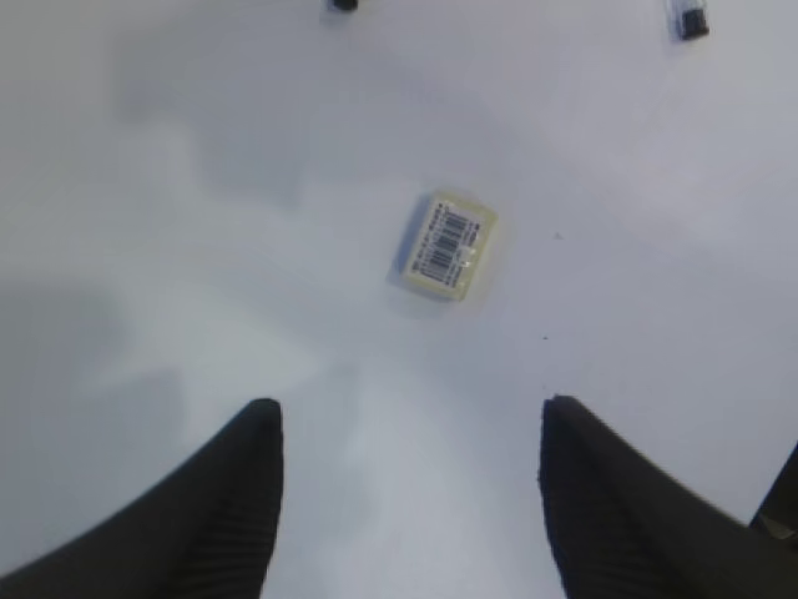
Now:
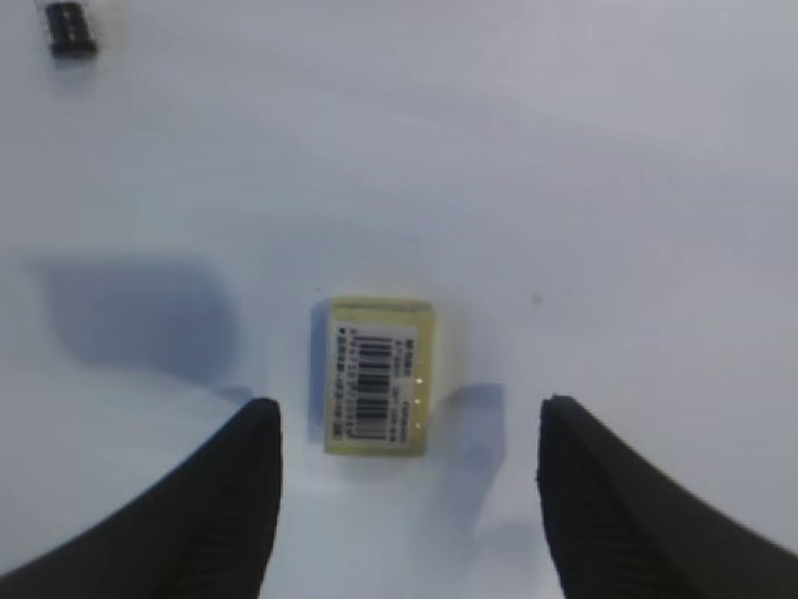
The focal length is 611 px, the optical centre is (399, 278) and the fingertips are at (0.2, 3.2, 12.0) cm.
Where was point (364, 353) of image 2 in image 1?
[448, 223]
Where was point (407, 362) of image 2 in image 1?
[471, 237]
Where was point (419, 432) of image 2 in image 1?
[464, 284]
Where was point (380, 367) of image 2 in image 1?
[455, 235]
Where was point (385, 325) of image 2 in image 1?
[467, 211]
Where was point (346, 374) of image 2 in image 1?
[432, 233]
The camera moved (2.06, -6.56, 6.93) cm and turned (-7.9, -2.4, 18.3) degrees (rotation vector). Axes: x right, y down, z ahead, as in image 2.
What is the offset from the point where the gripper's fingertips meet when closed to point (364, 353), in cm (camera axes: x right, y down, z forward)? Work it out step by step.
Match in image 1: (448, 223)
Lens distortion: small
Corrected for the turn = (448, 223) rotated by (7.9, 2.4, -18.3) degrees = (441, 120)
Parallax in y = 120 − 353 = -233 px
Pixels from centre = 120 − 278 = -158 px
Depth = (focal length × move down − pixels from centre × move ahead) / parallax = (611 × (-6.56) − (-158) × 6.93) / (-233) = (-4008.16 − (-1094.94)) / (-233) = -2913.22 / (-233) = 12.5 cm
Right of the camera = (x − centre x) × depth / focal length = (364 − 399) × 12.5 / 611 = -0.7 cm
Down from the camera = (y − centre y) × depth / focal length = (353 − 278) × 12.5 / 611 = 1.5 cm
From the fingertips = (right, down, depth) − fingertips = (-0.7, 1.5, 12.5) − (0.2, 3.2, 12.0) = (-0.9, -1.7, 0.5) cm
Between the fingers? maybe
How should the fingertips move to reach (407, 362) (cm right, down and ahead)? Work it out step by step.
Match in image 1: (471, 237)
Lens distortion: small
Corrected for the turn = (471, 237) rotated by (7.9, 2.4, -18.3) degrees = (468, 127)
Parallax in y = 127 − 362 = -235 px
Pixels from centre = 127 − 278 = -151 px
Depth = (focal length × move down − pixels from centre × move ahead) / parallax = (611 × (-6.56) − (-151) × 6.93) / (-235) = (-4008.16 − (-1046.43)) / (-235) = -2961.73 / (-235) = 12.6 cm
Right of the camera = (x − centre x) × depth / focal length = (407 − 399) × 12.6 / 611 = 0.2 cm
Down from the camera = (y − centre y) × depth / focal length = (362 − 278) × 12.6 / 611 = 1.7 cm
From the fingertips = (right, down, depth) − fingertips = (0.2, 1.7, 12.6) − (0.2, 3.2, 12.0) = (0.0, -1.5, 0.6) cm
Between the fingers? maybe
